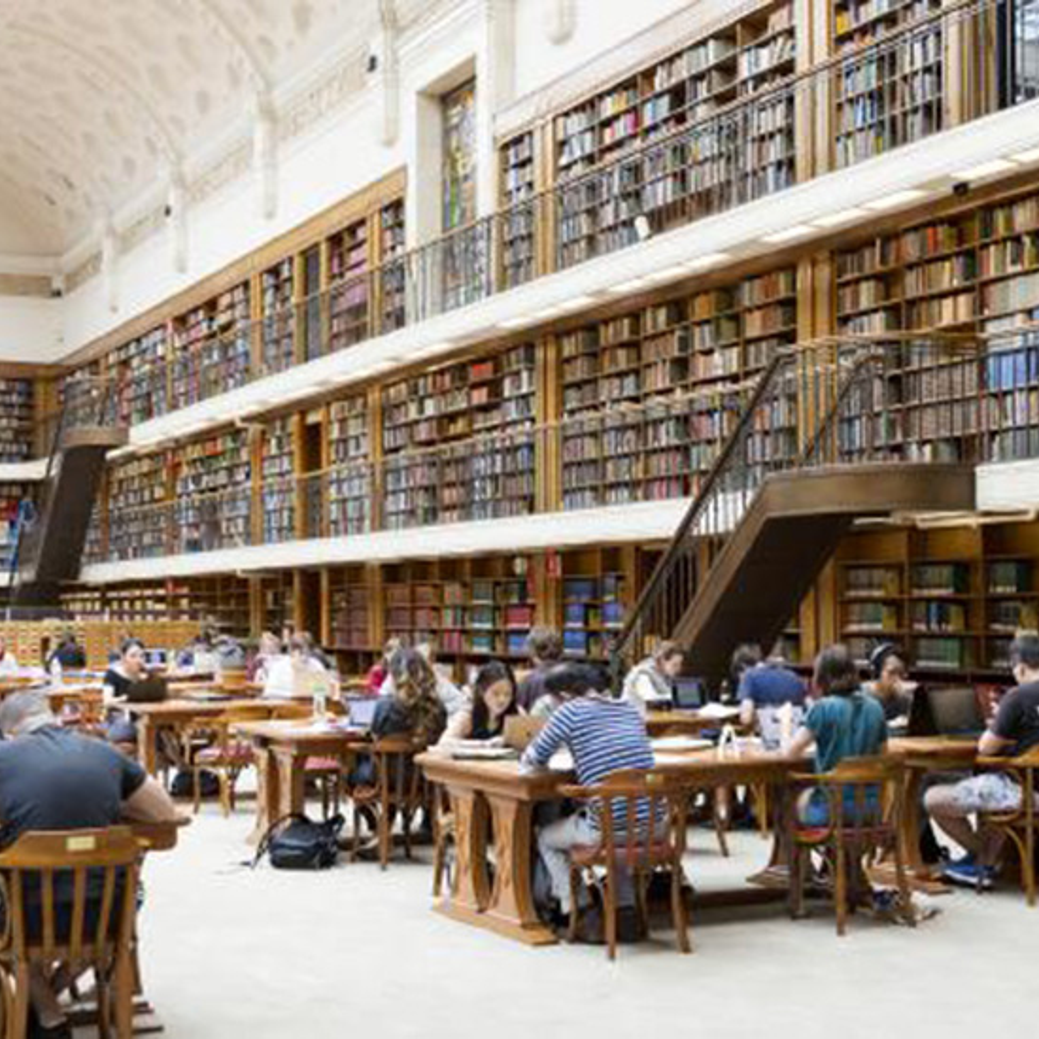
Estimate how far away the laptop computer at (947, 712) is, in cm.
758.6
